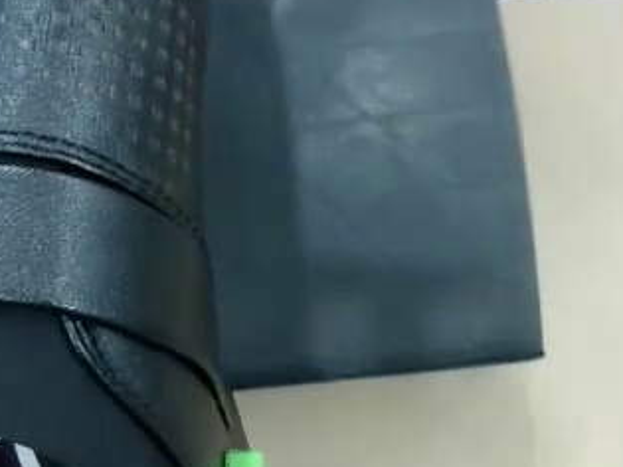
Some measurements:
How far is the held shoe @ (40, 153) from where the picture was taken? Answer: 11.1 cm
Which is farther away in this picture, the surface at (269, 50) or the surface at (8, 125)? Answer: the surface at (269, 50)
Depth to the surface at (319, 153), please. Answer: 30.6 cm
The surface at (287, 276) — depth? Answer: 31.1 cm
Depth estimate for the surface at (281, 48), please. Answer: 30.4 cm
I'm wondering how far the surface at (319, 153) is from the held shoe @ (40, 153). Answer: 20.2 cm
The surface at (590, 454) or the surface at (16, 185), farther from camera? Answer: the surface at (590, 454)
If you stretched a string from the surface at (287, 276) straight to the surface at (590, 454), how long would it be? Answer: 18.8 cm
